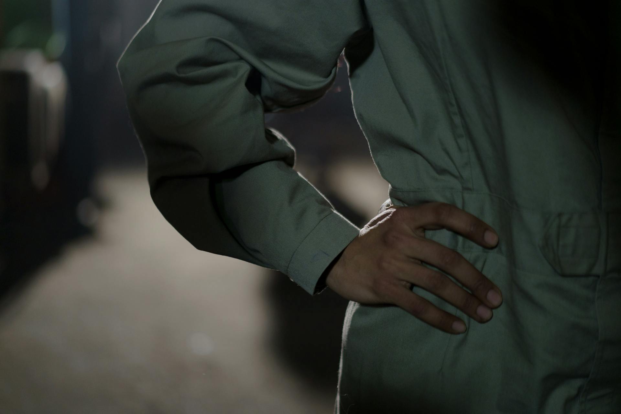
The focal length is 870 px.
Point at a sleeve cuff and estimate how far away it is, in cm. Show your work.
Pixel: (320, 250)
Opposite edges: (295, 282), (345, 218)
Apparent span = √((345 − 295)² + (282 − 218)²) = 81 px
Physical span ≈ 9.5 cm
Distance = focal length × physical span / apparent span = 870 × 9.5 / 81 = 102.0 cm
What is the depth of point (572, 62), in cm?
89.2
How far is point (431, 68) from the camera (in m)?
0.94
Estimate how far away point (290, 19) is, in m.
0.95
